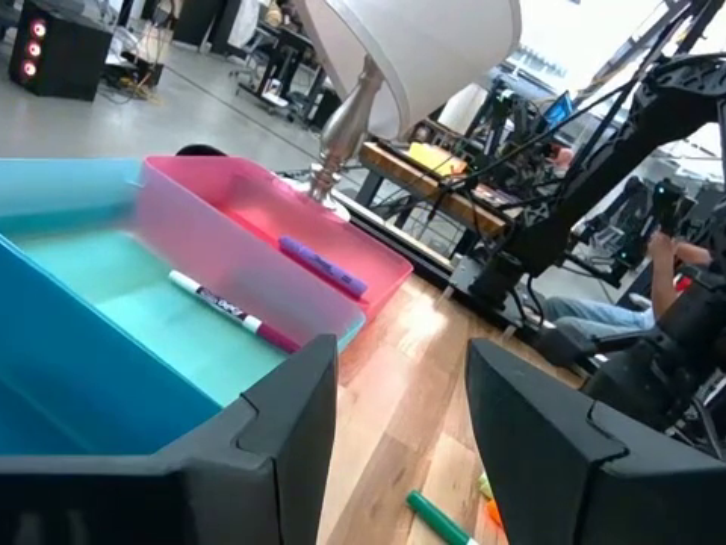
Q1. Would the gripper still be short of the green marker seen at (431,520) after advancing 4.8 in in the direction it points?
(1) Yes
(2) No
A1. 1

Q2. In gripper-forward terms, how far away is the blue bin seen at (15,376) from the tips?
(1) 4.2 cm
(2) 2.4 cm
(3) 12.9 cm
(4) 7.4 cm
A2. 3

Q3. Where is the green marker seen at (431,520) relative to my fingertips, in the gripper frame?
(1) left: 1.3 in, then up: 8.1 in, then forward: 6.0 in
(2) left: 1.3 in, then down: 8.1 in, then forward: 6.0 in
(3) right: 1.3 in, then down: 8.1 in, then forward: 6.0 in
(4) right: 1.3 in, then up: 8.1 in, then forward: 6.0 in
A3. 3

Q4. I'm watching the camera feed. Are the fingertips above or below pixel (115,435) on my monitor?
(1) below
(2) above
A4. 2

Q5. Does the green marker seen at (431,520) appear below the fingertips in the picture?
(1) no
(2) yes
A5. 2

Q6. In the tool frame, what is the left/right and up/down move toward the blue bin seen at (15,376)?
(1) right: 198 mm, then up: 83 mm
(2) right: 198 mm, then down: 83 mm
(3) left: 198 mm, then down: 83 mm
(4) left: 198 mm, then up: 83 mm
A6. 3

